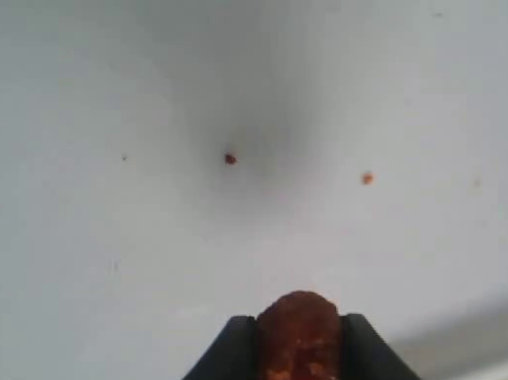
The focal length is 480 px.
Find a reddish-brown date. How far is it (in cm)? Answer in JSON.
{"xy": [299, 328], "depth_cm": 10.8}
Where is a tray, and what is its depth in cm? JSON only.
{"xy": [127, 241], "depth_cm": 14.1}
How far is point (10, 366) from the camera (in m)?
0.143
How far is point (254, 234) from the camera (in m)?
0.146
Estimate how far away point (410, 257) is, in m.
0.157
